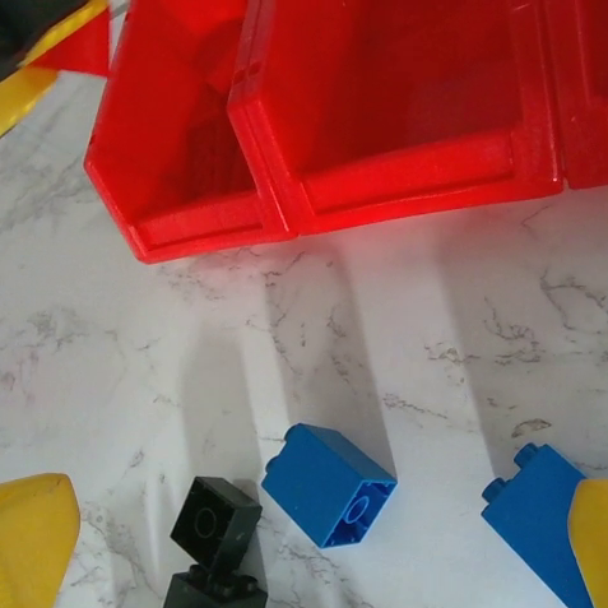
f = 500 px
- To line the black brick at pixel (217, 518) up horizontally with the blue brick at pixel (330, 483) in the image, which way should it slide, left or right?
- Right
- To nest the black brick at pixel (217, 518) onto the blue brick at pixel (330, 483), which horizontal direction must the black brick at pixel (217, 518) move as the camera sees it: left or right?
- Right
